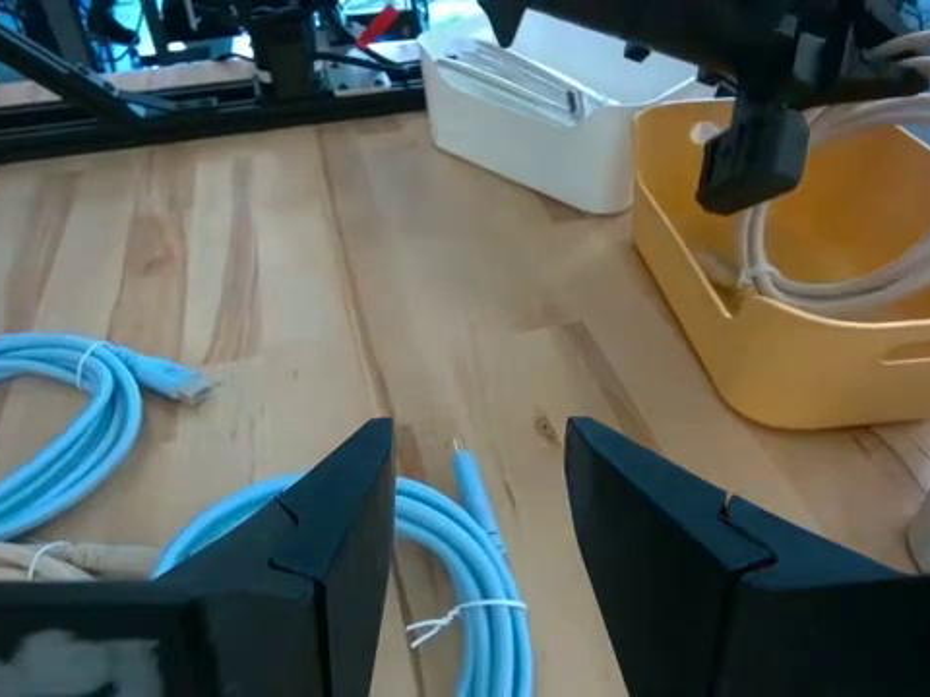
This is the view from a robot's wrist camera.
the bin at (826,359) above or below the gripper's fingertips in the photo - above
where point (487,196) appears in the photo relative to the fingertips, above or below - above
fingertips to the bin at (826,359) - 20 cm
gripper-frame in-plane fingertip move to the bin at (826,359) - 15 cm to the right and 4 cm down
